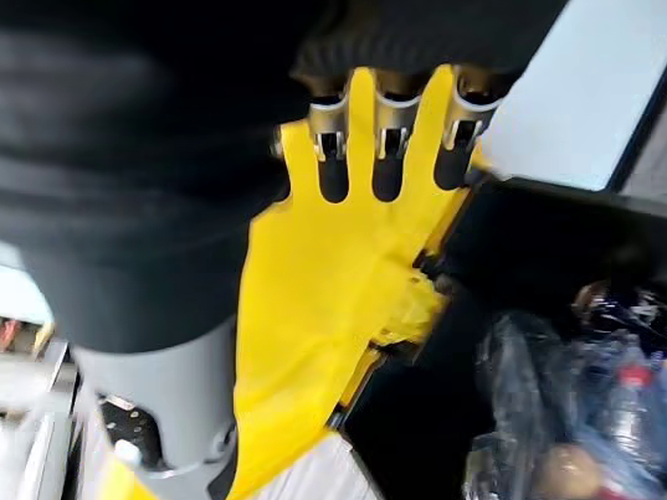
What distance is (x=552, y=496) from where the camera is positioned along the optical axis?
324mm

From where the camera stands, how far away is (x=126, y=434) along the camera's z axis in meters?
0.06

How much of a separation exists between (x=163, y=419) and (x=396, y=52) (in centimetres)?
7.7

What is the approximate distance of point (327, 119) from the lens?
0.14 metres

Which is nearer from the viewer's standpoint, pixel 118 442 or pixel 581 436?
pixel 118 442

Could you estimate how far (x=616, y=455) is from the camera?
32.9cm

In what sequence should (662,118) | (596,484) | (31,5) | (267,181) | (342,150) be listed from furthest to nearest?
(662,118), (596,484), (342,150), (267,181), (31,5)

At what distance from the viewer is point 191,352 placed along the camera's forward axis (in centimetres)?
5.9

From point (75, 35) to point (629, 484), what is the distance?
44.1 cm

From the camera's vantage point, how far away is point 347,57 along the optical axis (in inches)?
2.91

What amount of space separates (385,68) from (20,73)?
0.06 metres

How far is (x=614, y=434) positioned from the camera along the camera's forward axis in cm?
33.6

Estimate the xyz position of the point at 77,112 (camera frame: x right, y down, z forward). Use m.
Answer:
(-0.028, -0.015, 0.042)

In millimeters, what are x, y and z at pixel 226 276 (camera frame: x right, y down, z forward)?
(-17, 4, 61)

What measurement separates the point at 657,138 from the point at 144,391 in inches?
34.93

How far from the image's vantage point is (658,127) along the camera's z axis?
2.312ft

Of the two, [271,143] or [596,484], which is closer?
[271,143]

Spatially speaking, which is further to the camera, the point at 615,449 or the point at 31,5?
the point at 615,449

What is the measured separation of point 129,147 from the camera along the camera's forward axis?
4.5 centimetres

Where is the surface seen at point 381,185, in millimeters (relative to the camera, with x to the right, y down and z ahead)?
(22, -30, 186)

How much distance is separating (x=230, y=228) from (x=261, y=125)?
0.052 feet

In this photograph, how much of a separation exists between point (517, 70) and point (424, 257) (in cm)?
33.1

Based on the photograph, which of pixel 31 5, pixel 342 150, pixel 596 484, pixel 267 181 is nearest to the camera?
pixel 31 5
